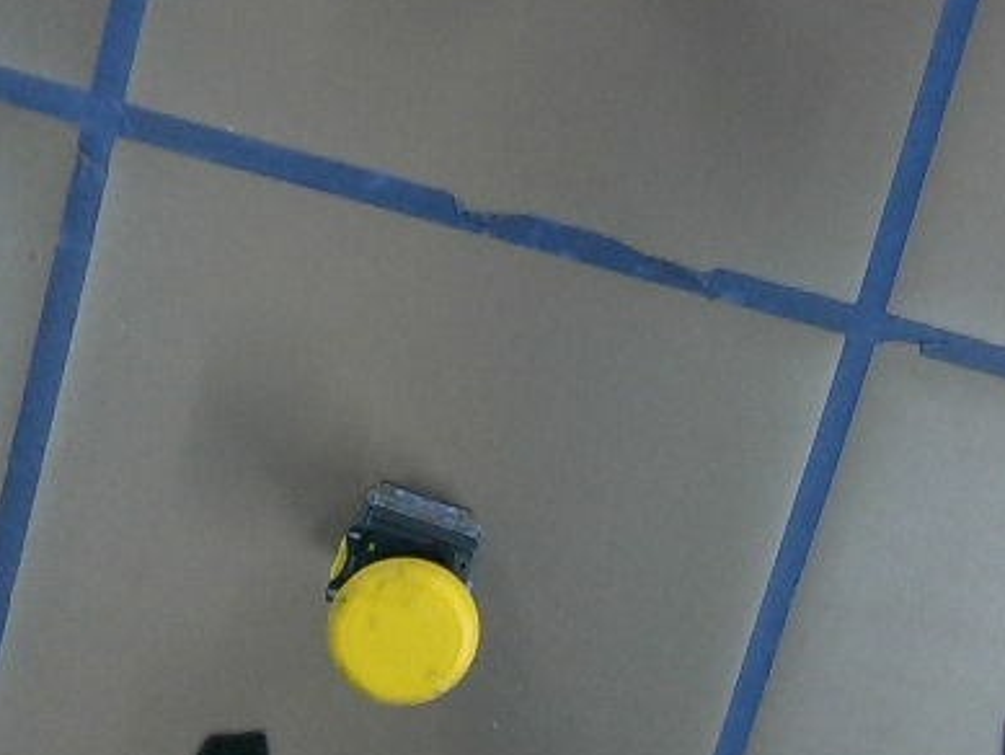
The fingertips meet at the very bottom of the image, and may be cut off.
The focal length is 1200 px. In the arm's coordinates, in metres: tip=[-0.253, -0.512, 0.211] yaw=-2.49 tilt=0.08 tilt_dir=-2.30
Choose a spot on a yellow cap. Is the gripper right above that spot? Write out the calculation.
Yellow cap: at (406, 616)
Where the gripper would land: (523, 439)
Error right in the image ≈ -0.035 m
Error up in the image ≈ -0.029 m
Image right, in the arm's axes = (cos(yaw), sin(yaw)) = (cos(-2.49), sin(-2.49)) = (-0.795, -0.606)
Image up, in the arm's axes = (-sin(yaw), cos(yaw)) = (0.606, -0.795)
Move = error right * image right + error up * image up = -0.035 * (-0.795, -0.606) + (-0.029) * (0.606, -0.795) = (0.010, 0.044) m
Target = tip + move = (-0.253, -0.512) + (0.010, 0.044) = (-0.243, -0.468) m
Distance to move = sqrt(0.010^2 + 0.044^2) = 0.045 m
Lined up (within 0.02 m)? 0.045 >= 0.02, so no
